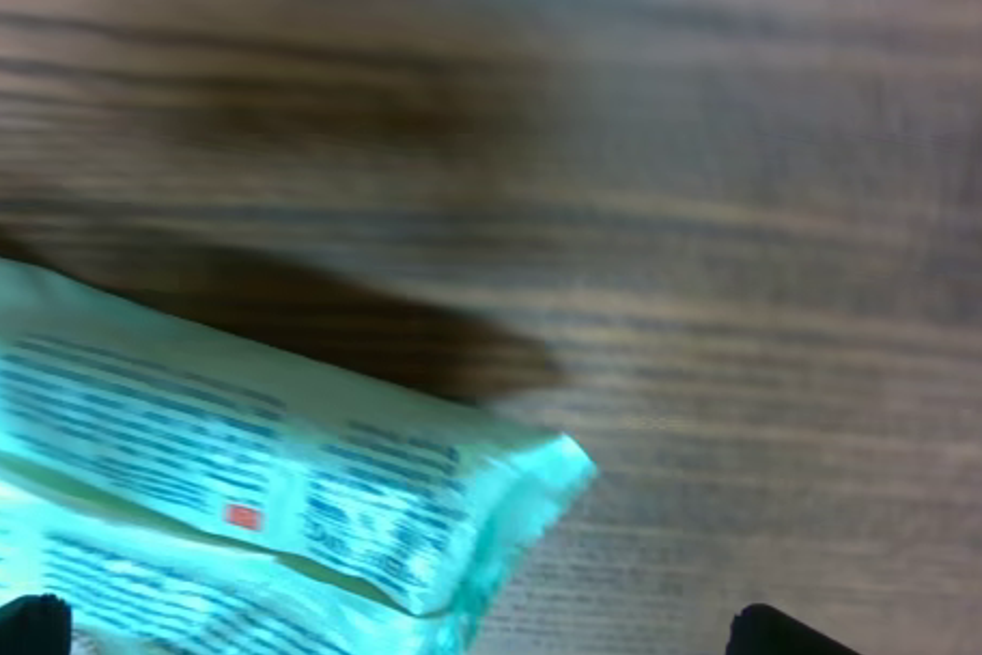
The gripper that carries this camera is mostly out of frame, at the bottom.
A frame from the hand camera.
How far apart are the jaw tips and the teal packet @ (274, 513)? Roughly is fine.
27 mm.
